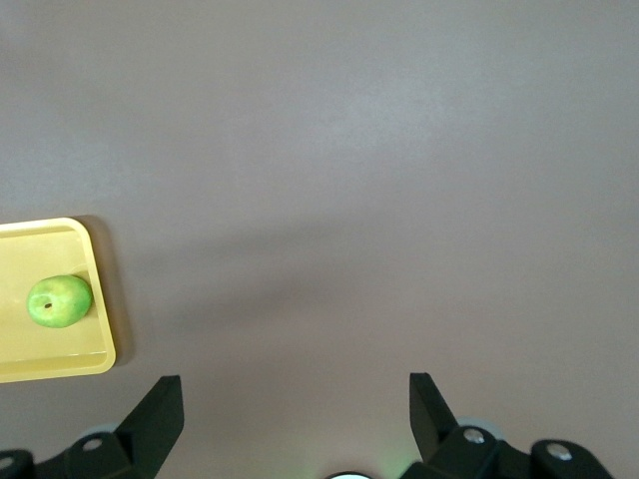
> Need depth of the spot at pixel (278, 101) from the camera. Report lengths in cm.
57.5 cm.
> Work out how far the spot at pixel (193, 459) is from the camera's viewpoint. Report lengths in cm.
70.1 cm.
> I'd like the distance from the camera to the spot at pixel (46, 121). Report lengths in cm.
59.2 cm.
> Tell me the distance from the viewpoint to the spot at pixel (336, 194). Report lengths in cm.
59.9 cm.
> Give me the depth of the spot at pixel (84, 220). Report lengths in cm.
62.1 cm.
> How far away from the viewer does the spot at pixel (78, 142) sit? Report lengths in cm.
59.7 cm.
